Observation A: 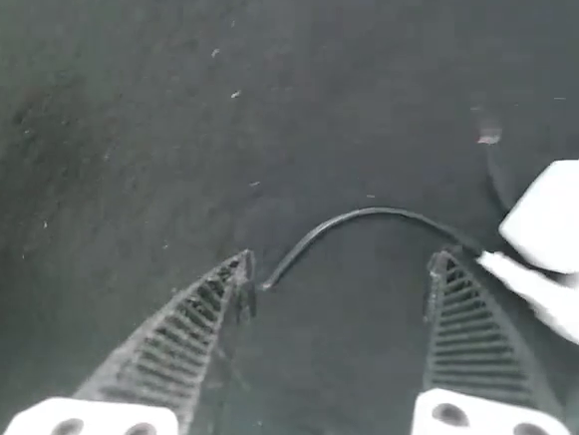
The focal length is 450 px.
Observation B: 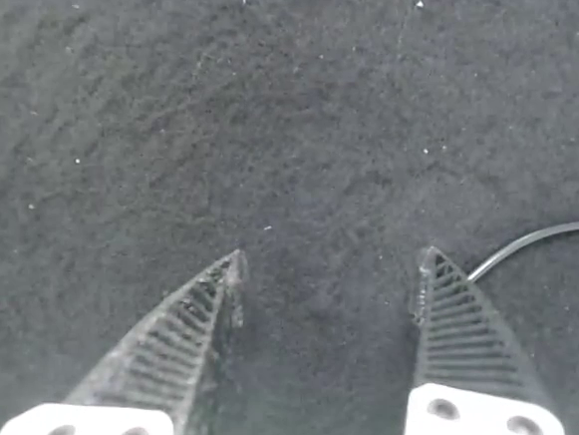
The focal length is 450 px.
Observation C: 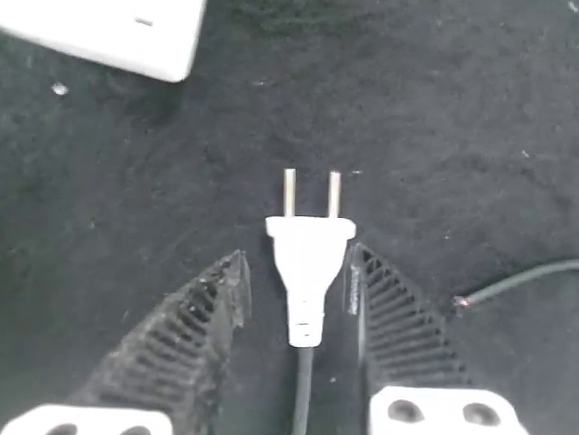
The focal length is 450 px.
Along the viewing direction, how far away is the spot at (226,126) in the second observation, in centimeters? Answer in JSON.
{"answer_cm": 13.6}
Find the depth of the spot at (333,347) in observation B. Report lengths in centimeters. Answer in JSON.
{"answer_cm": 13.7}
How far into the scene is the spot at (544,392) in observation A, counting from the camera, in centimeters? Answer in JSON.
{"answer_cm": 8.4}
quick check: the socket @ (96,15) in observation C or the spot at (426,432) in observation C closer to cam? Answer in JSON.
{"answer": "spot at (426,432) in observation C"}
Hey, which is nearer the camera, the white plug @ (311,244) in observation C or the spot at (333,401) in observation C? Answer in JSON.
{"answer": "white plug @ (311,244) in observation C"}
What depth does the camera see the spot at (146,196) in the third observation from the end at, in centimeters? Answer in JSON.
{"answer_cm": 22.6}
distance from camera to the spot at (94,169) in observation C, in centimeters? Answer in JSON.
{"answer_cm": 12.6}
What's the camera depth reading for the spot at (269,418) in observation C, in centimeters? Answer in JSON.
{"answer_cm": 14.4}
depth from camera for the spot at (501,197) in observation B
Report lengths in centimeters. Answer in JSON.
{"answer_cm": 13.9}
